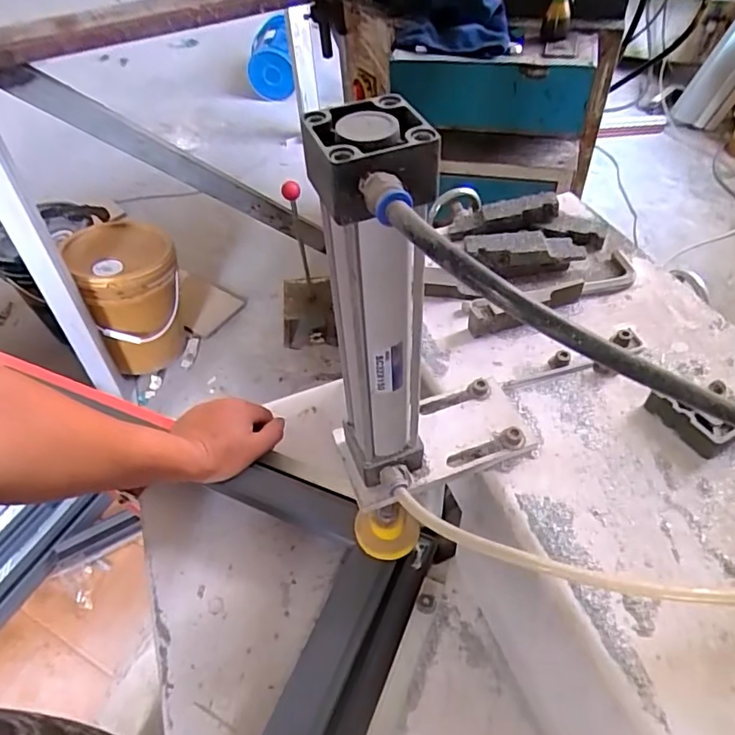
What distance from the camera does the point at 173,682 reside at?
1.617 feet

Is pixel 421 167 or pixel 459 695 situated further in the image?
pixel 459 695

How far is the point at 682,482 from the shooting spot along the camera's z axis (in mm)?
379

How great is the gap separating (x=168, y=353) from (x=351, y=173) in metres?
1.692

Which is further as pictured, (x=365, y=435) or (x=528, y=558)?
(x=365, y=435)

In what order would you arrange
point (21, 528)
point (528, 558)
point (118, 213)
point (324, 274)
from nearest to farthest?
point (528, 558) → point (21, 528) → point (324, 274) → point (118, 213)

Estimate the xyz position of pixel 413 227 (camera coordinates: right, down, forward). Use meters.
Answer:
(0.016, -0.049, 0.189)

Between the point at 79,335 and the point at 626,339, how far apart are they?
1.399 m

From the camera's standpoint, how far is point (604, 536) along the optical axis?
1.171 feet

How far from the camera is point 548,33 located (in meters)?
0.998

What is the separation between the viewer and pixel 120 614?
127.1 cm

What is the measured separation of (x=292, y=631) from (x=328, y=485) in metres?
0.144

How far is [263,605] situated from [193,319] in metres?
1.475

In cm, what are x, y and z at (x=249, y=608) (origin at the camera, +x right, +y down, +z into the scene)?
(-11.6, 23.6, 53.0)

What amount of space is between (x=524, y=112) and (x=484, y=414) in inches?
34.45

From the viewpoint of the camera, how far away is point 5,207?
3.641 feet

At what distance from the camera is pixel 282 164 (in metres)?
2.739

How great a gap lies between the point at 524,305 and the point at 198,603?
48.9 cm

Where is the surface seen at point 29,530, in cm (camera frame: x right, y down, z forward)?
(-83.9, 40.6, 134.4)

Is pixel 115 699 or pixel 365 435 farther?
pixel 115 699

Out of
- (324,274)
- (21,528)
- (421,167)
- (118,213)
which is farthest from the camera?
(118,213)

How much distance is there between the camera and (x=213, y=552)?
0.572 meters

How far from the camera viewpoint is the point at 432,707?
470 mm
